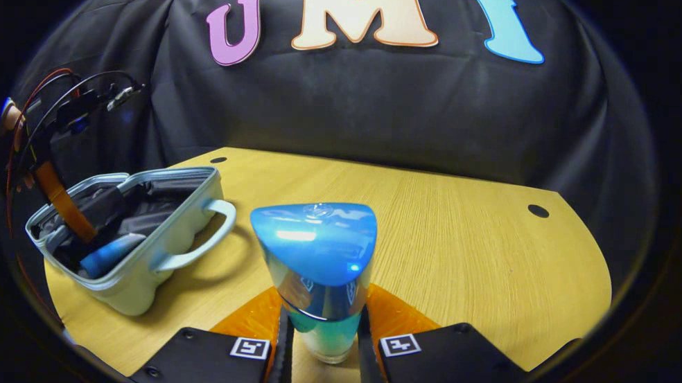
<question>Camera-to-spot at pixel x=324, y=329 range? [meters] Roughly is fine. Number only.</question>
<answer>0.08</answer>
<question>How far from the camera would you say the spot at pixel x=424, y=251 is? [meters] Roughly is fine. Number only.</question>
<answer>0.26</answer>
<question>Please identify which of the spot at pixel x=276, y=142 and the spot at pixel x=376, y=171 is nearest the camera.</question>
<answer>spot at pixel x=376, y=171</answer>
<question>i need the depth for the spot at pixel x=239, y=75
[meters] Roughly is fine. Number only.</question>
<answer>0.53</answer>
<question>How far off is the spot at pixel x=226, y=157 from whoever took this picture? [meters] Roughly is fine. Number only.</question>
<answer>0.62</answer>
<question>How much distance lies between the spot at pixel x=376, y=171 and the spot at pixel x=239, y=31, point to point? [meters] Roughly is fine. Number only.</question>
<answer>0.62</answer>
